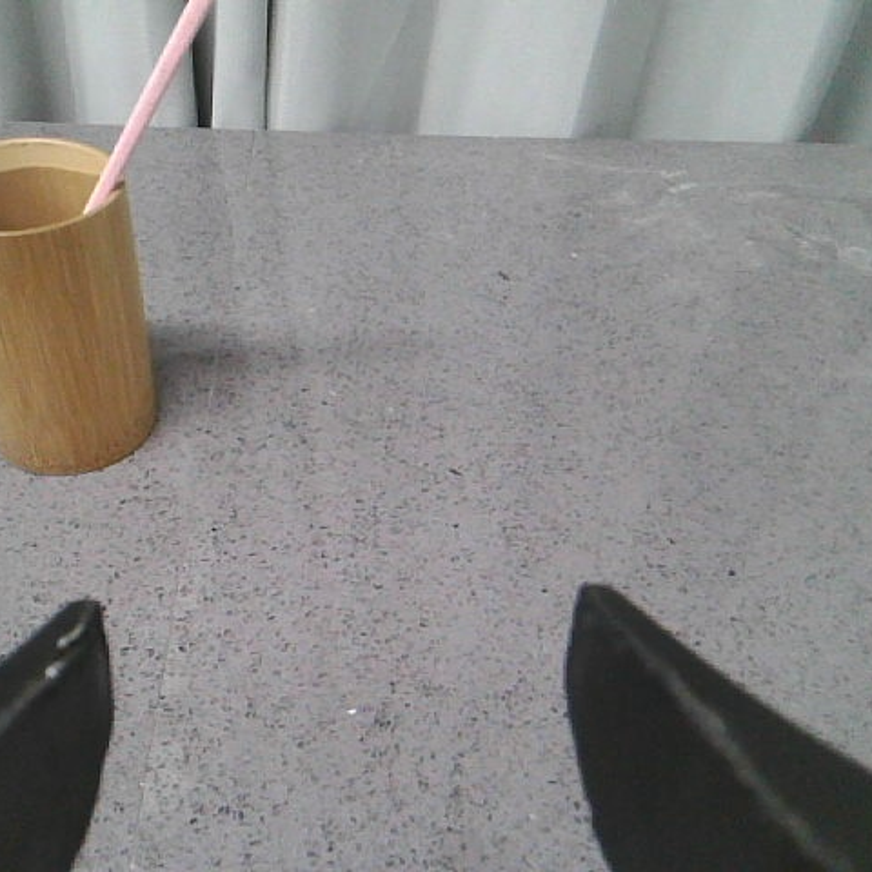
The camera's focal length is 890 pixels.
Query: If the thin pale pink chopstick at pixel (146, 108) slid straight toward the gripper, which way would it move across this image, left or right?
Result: Right
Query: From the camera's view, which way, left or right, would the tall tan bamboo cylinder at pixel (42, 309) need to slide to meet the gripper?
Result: Right
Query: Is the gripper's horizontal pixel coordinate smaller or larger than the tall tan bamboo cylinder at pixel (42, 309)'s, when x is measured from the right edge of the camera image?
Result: Smaller
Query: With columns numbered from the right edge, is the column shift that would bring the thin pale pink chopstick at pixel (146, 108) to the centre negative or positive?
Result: Negative
